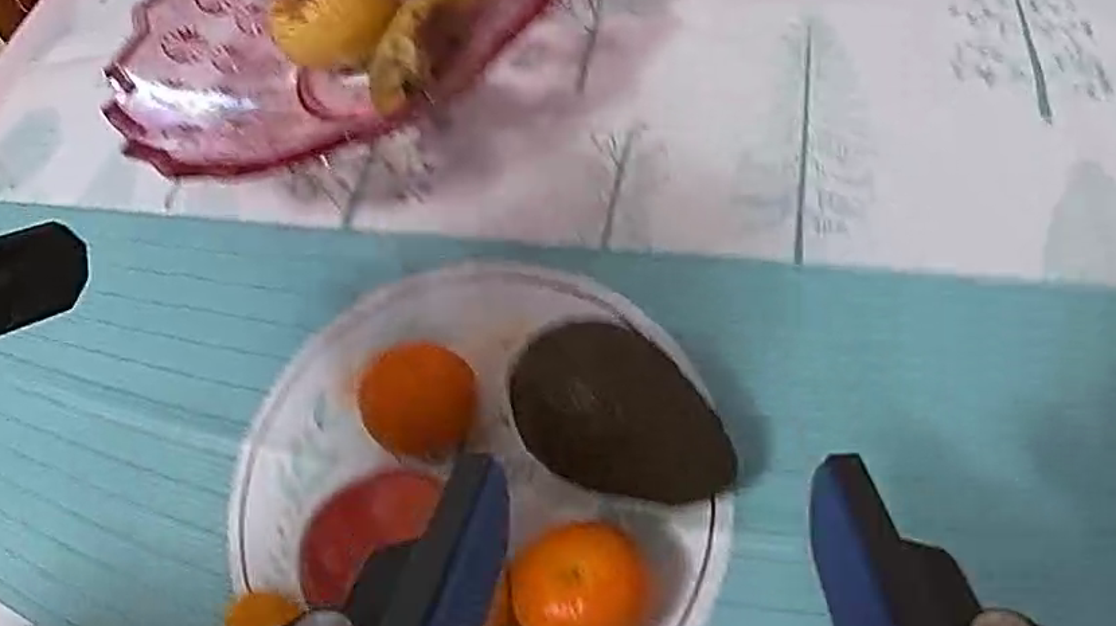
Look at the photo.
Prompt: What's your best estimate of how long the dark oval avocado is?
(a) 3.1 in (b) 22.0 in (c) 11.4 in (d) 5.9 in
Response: (a) 3.1 in

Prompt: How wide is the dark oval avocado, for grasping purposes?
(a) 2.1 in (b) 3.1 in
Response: (a) 2.1 in

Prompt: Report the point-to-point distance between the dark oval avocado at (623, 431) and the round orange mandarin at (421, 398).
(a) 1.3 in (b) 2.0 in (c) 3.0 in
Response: (c) 3.0 in

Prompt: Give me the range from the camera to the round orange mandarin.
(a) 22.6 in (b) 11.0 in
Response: (b) 11.0 in

